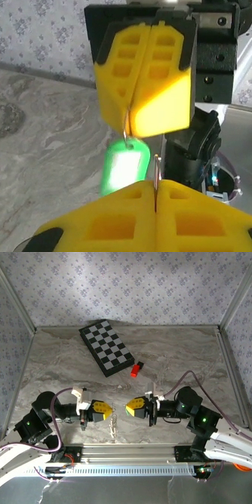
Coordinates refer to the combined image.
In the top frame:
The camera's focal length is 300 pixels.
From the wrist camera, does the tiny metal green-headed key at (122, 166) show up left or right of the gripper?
Left.
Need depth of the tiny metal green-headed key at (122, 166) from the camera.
13.6 cm.
